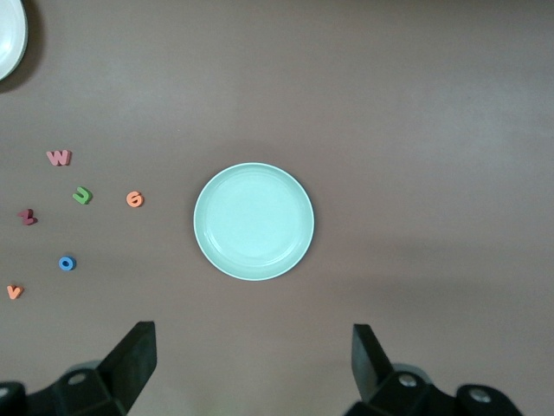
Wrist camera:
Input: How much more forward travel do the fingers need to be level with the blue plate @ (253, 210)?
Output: 41.0 cm
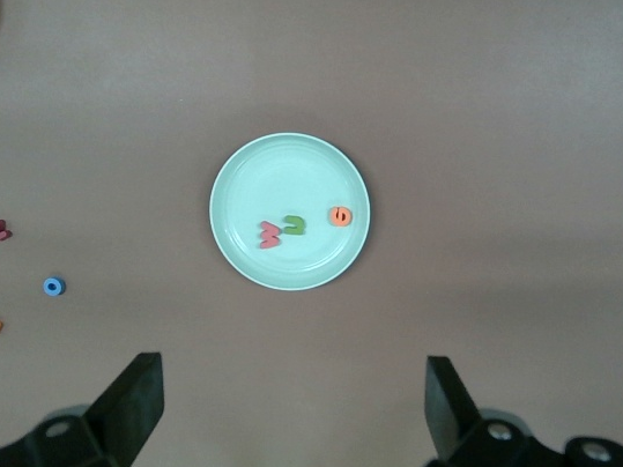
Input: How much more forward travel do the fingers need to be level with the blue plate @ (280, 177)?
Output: 41.0 cm
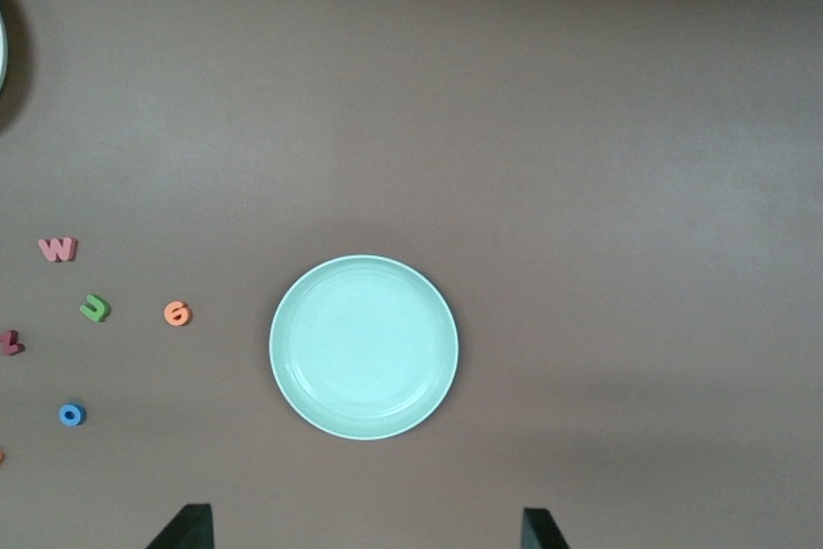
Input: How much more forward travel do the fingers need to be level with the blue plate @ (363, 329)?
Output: 41.0 cm
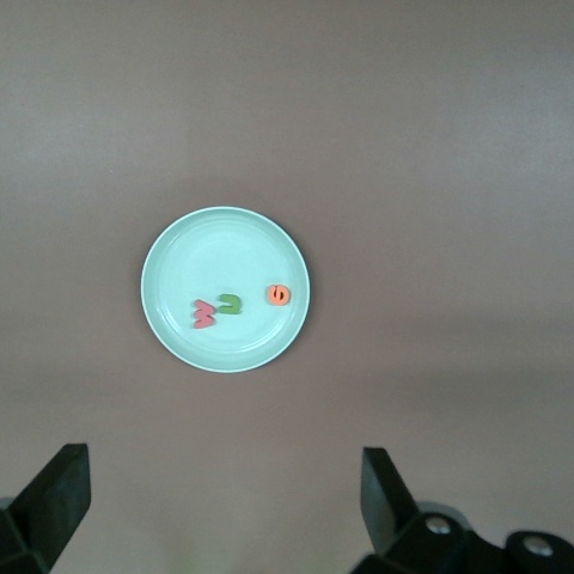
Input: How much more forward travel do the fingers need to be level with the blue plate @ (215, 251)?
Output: 40.1 cm
